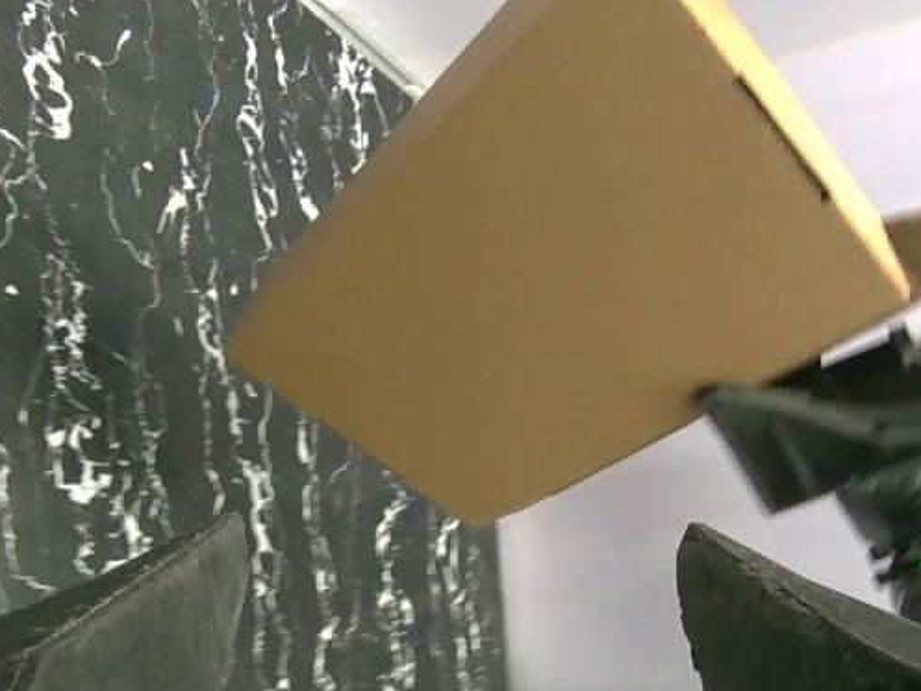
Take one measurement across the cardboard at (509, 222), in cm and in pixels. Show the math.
True size: about 18.5 cm
Edge pixels: (422, 100), (661, 436)
Apparent size = sqrt((661 - 422)^2 + (436 - 100)^2) = 412 px
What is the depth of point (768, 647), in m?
0.102
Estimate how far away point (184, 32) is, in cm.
46.4
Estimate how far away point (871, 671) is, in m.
0.077
